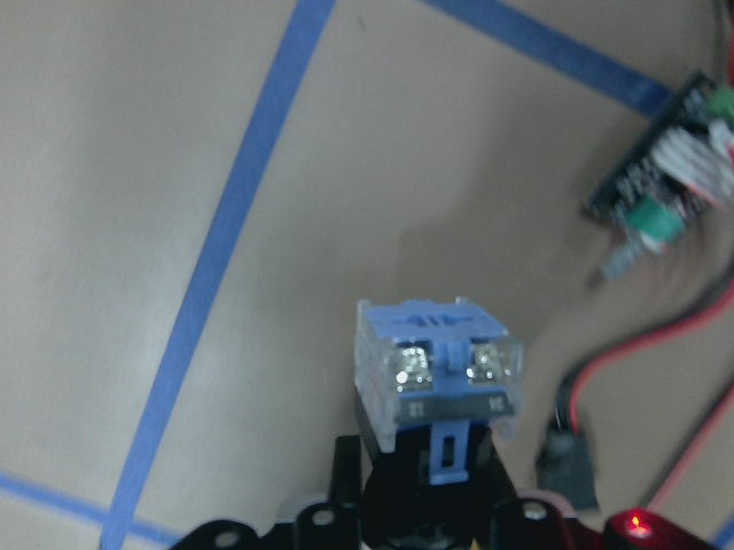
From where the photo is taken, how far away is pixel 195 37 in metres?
0.171

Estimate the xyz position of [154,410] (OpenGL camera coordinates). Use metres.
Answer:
(-0.090, -0.057, -0.219)

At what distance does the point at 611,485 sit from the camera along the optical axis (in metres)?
0.231

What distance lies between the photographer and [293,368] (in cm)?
21.2

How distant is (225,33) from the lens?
0.171 metres

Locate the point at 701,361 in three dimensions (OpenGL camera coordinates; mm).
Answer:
(131, -35, -210)

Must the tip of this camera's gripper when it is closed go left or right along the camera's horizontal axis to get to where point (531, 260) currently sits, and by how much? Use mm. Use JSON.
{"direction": "right", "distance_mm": 47}

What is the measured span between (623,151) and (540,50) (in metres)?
0.045

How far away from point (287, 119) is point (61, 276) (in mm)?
105

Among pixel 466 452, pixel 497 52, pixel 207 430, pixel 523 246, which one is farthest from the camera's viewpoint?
pixel 207 430

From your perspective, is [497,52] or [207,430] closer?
[497,52]

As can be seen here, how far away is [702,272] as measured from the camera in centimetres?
19.7

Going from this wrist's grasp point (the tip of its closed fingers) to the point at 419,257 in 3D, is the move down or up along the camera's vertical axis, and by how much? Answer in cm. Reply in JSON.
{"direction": "up", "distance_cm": 6.5}

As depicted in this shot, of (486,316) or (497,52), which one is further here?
(497,52)

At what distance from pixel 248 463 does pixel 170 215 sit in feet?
0.363

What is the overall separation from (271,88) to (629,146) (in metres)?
0.123

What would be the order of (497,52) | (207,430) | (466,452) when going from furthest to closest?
(207,430), (497,52), (466,452)

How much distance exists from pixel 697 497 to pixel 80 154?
0.287 m

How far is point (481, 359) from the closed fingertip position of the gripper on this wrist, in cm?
5.1

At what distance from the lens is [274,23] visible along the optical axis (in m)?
0.170

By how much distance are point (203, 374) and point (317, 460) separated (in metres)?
0.061

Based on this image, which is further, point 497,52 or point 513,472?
point 513,472

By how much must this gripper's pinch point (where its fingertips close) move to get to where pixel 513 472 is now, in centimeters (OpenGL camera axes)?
(4.9, -2.7, -6.8)

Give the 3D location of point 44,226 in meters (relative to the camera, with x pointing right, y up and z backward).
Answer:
(-0.119, 0.017, -0.193)

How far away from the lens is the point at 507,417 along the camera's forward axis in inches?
4.98

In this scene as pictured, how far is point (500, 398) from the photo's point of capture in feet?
0.417

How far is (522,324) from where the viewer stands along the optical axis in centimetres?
20.5
